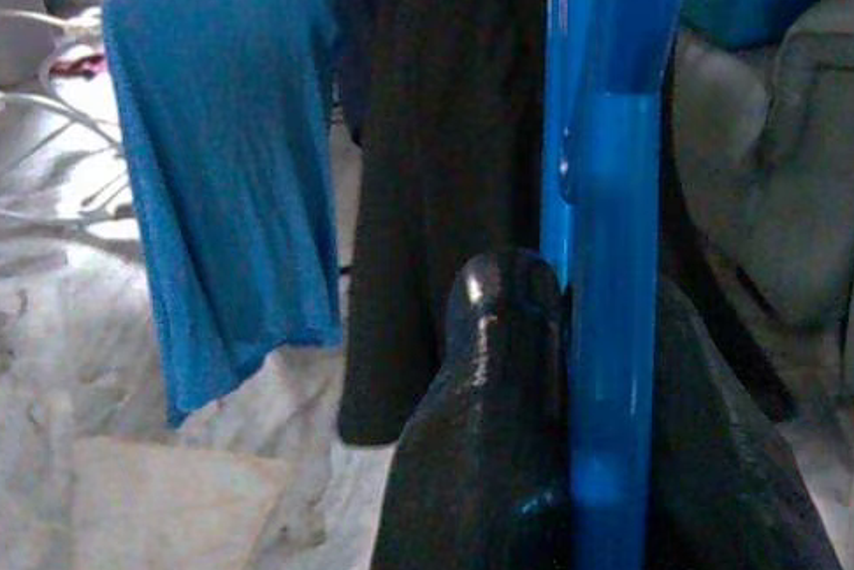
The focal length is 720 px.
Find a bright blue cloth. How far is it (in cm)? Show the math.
Position in the image: (220, 25)
Edges: (121, 124), (326, 134)
Size in pixels = √((326 - 121)² + (134 - 124)²) = 205 px
True size ≈ 18.8 cm
Depth = focal length · true size / size in pixels = 720 · 18.8 / 205 = 66.0 cm
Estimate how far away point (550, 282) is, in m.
0.081
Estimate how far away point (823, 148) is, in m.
0.982
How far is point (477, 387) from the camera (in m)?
0.065
